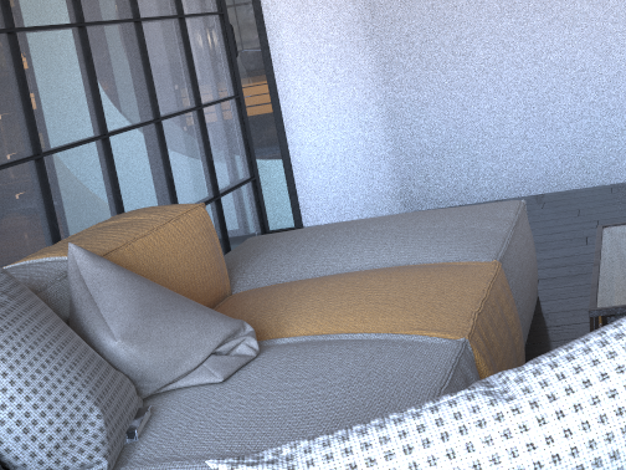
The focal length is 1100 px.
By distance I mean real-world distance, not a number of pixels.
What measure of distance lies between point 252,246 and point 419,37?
242 centimetres

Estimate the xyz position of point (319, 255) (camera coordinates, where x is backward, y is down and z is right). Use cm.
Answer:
(-327, 6, 2)

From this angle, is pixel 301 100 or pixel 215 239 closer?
pixel 215 239

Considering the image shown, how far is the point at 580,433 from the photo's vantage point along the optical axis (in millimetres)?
904

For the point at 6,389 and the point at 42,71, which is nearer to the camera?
the point at 6,389

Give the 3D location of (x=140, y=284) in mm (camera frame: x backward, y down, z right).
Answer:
(-2256, 95, -340)

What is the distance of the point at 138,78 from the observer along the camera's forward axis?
4049 mm

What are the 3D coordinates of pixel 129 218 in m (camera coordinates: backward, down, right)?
(-2.93, -0.05, -0.47)

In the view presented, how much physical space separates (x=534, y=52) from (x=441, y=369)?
148 inches

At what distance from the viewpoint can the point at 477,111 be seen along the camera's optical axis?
5.71 meters

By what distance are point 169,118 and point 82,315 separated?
2.19m

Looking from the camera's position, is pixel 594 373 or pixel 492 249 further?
pixel 492 249

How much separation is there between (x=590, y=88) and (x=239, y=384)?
3928mm

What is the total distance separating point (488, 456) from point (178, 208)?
2213 mm

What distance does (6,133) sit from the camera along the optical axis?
127 inches

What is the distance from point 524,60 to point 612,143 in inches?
24.7

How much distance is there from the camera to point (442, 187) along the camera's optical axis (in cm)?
585

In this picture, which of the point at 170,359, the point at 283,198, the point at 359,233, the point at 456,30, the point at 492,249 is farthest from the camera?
the point at 283,198

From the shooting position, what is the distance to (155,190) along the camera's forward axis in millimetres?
4079

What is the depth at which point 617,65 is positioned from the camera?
5453 mm

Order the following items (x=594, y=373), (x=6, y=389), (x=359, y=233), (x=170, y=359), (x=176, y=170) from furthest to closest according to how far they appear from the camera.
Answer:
(x=176, y=170)
(x=359, y=233)
(x=170, y=359)
(x=6, y=389)
(x=594, y=373)

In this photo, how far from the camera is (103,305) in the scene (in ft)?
7.09

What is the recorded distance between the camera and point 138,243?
2.70 m
